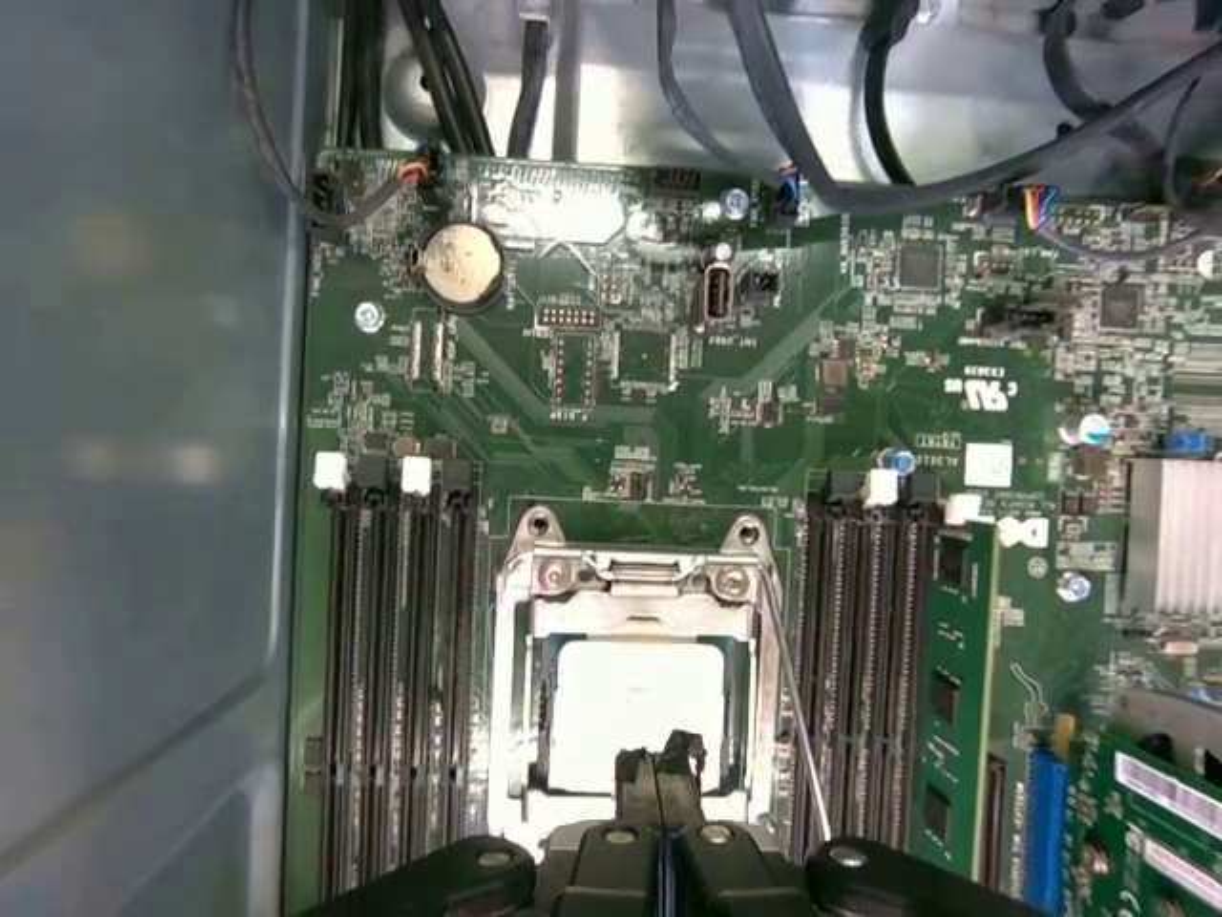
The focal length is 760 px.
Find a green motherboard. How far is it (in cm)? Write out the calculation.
Location: (655, 358)
Opposite edges: (298, 535), (1123, 535)
Size in the image = 1123 - 298 = 825 px
True size ≈ 22.6 cm
Distance = focal length * true size / size in the image = 760 * 22.6 / 825 = 20.8 cm
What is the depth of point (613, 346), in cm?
20.2
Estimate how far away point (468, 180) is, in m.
0.20
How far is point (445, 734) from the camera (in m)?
0.20
